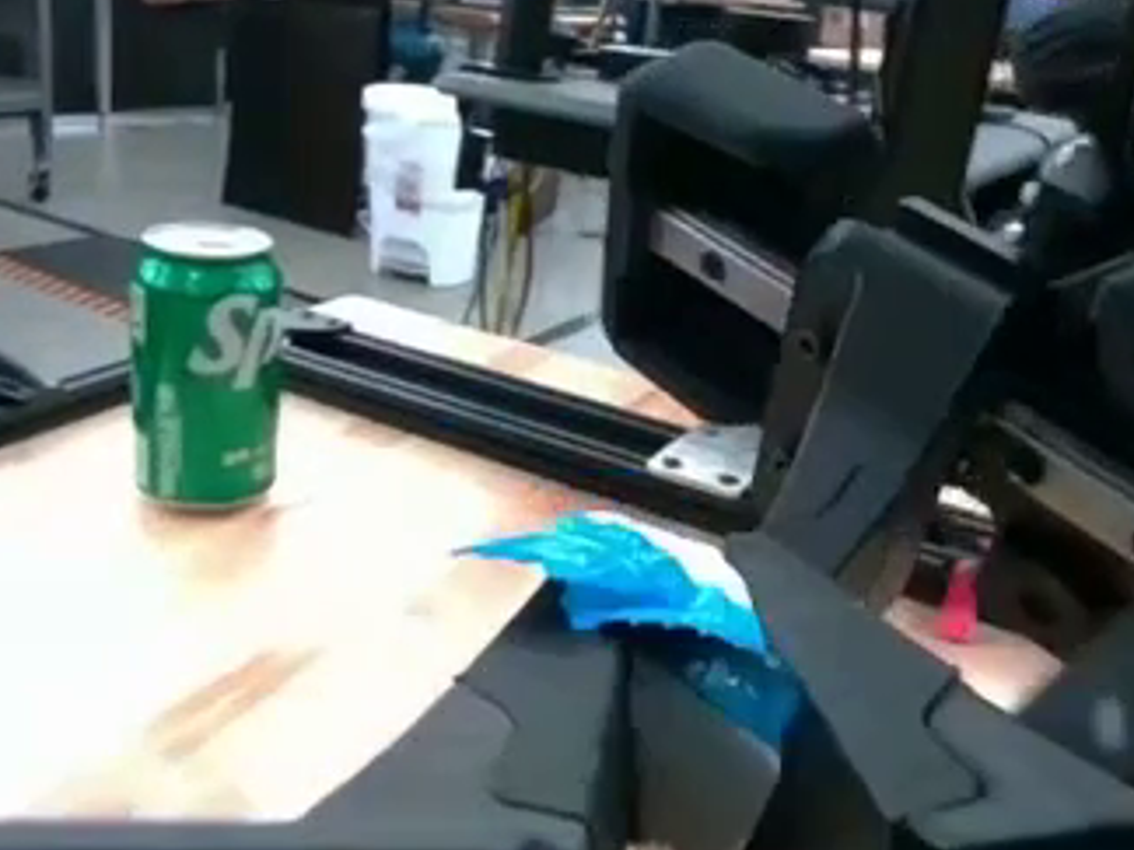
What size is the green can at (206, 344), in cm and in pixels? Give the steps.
Real size: about 12.6 cm
Opposite edges: (206, 225), (206, 508)
Apparent size = 508 - 225 = 283 px
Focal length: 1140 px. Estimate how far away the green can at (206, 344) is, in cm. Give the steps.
Depth = focal length * real size / apparent size = 1140 * 12.6 / 283 = 50.8 cm
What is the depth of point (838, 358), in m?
0.153
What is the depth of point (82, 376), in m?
0.600
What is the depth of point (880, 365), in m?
0.150
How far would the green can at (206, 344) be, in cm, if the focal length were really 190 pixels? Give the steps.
Depth = focal length * real size / apparent size = 190 * 12.6 / 283 = 8.5 cm
